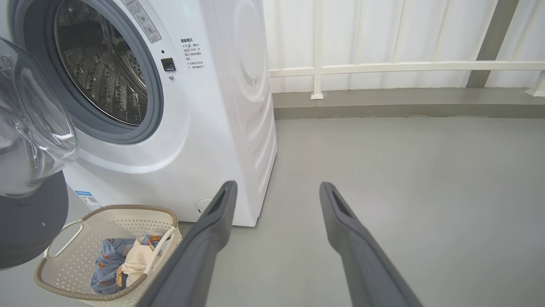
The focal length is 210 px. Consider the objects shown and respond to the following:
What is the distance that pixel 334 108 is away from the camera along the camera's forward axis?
3.546 ft

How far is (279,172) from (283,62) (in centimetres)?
65.9

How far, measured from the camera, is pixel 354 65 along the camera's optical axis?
1063 mm

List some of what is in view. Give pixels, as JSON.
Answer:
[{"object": "clothes", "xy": [120, 259]}]

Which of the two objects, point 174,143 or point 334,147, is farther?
point 334,147

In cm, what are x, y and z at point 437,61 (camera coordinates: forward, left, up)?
(98.0, -80.8, 43.9)

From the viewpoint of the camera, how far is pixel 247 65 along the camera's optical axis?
1.601 ft

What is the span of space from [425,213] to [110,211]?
860 millimetres

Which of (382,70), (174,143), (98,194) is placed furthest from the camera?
(382,70)

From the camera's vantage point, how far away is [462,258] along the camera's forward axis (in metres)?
0.458

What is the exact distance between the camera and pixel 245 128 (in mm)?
484

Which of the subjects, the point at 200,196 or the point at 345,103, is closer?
the point at 200,196

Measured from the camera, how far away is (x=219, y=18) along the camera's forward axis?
34.4cm

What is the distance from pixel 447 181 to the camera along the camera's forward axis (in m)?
0.654

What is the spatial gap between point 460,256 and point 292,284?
0.394 metres

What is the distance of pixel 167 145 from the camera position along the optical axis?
1.562ft

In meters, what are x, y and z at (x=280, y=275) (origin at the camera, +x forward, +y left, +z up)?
(0.487, -0.023, -0.286)

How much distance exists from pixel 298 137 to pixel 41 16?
86.9 cm
